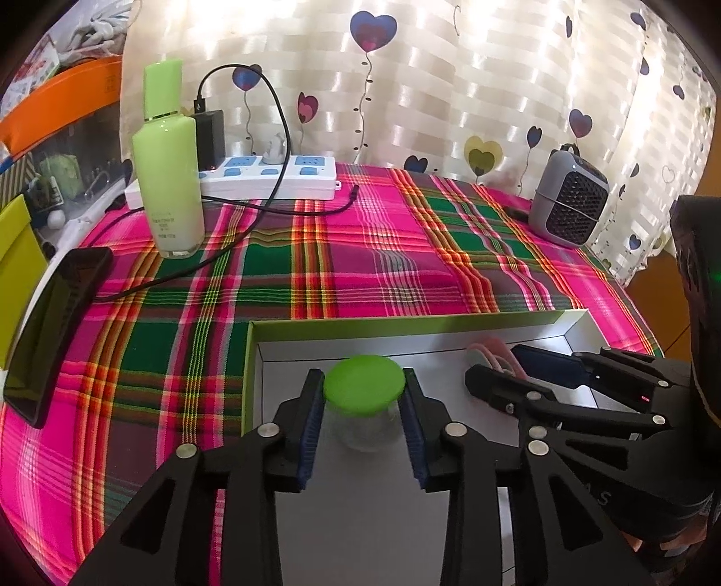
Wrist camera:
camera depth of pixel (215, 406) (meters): 0.121
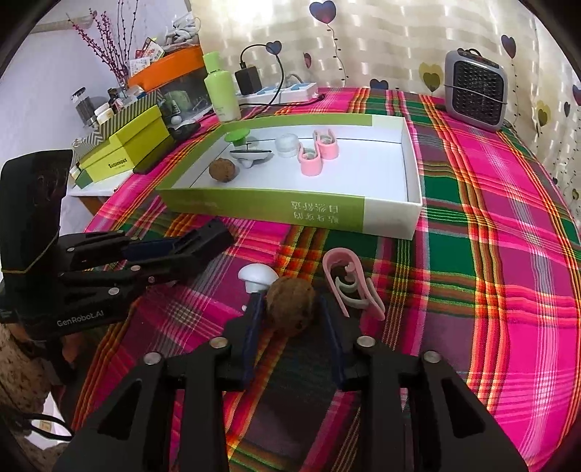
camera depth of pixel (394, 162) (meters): 0.198
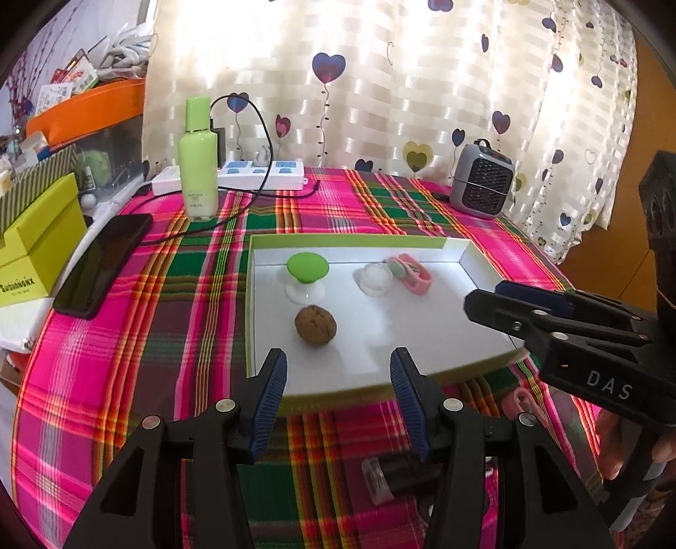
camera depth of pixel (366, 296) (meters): 0.232
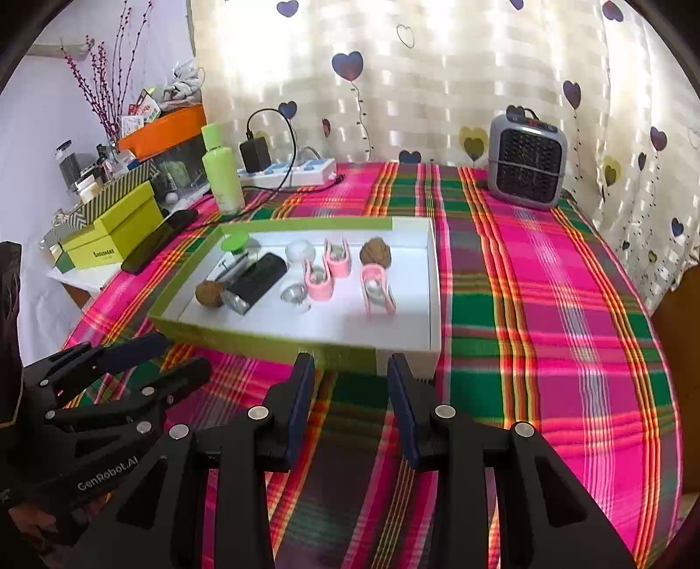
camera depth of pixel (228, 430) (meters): 0.067
